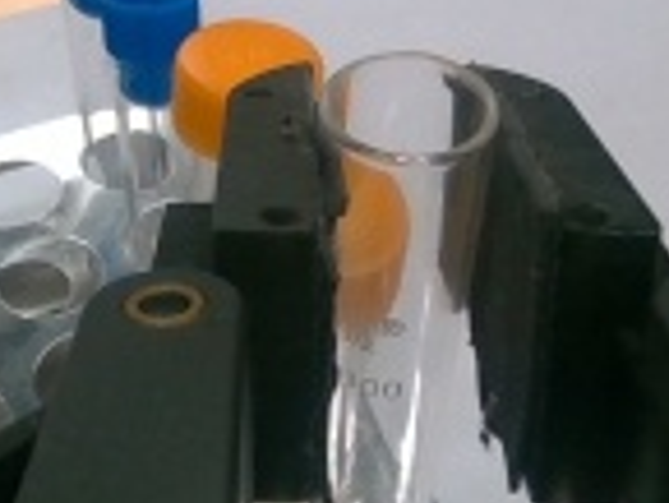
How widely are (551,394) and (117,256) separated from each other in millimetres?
111

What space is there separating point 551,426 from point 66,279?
0.11m

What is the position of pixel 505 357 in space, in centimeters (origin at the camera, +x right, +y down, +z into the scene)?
(1.5, 0.9, 9.2)

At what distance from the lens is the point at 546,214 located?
0.08 meters

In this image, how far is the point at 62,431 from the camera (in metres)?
0.06

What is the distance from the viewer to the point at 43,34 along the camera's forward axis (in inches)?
13.43

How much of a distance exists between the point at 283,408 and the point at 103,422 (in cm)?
2.5

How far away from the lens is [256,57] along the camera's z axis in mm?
128

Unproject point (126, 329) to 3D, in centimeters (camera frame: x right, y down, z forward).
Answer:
(-1.5, 0.5, 7.1)

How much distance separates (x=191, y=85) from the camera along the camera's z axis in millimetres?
124

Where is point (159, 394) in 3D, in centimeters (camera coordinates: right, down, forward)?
(-1.1, 0.9, 6.5)

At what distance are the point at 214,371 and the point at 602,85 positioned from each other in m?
0.31

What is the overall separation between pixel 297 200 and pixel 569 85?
28.6cm

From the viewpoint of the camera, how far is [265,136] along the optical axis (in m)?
0.09

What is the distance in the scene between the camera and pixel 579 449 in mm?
88

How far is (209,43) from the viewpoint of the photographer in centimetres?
13.1

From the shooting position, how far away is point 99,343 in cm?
6.9

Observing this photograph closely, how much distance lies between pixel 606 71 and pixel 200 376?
1.045ft
